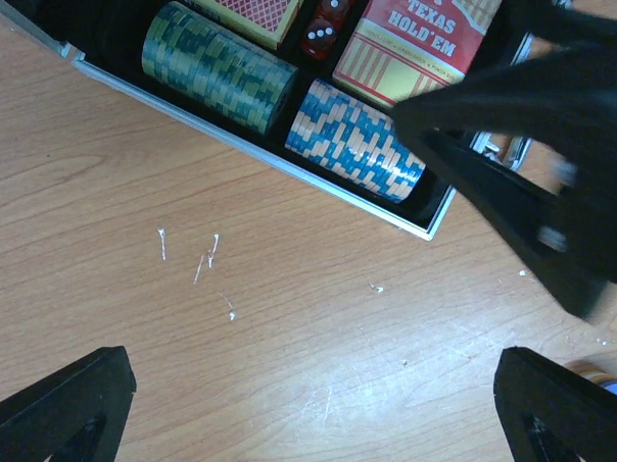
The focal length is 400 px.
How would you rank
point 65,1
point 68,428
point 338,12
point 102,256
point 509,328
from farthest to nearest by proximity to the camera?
point 509,328 > point 102,256 > point 338,12 > point 65,1 > point 68,428

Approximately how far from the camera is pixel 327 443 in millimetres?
253

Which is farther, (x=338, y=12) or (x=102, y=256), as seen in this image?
(x=102, y=256)

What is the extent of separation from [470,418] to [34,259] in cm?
28.7

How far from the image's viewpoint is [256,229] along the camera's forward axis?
0.788 ft

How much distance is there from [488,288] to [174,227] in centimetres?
19.9

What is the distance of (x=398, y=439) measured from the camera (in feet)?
0.84

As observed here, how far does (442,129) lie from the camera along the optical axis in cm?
11.4

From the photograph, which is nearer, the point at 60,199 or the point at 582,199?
the point at 582,199

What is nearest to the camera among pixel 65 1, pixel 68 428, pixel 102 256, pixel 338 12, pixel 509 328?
pixel 68 428

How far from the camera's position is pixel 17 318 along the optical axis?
0.766ft

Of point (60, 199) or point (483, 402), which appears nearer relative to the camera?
point (60, 199)

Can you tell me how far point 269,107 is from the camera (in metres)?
0.20

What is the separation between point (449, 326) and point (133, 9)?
9.91 inches

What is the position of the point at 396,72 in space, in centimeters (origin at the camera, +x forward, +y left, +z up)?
(21.2, -4.7, 8.5)

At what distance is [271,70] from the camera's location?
0.634ft

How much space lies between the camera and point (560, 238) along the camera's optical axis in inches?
3.61

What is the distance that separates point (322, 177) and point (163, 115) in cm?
10.2

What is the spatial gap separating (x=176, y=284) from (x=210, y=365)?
54mm

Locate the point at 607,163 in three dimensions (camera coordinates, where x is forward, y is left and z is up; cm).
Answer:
(6.9, -5.2, 1.2)

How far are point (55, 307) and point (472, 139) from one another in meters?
0.26

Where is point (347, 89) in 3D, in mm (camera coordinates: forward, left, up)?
(215, -21, 77)

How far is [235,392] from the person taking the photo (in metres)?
0.25
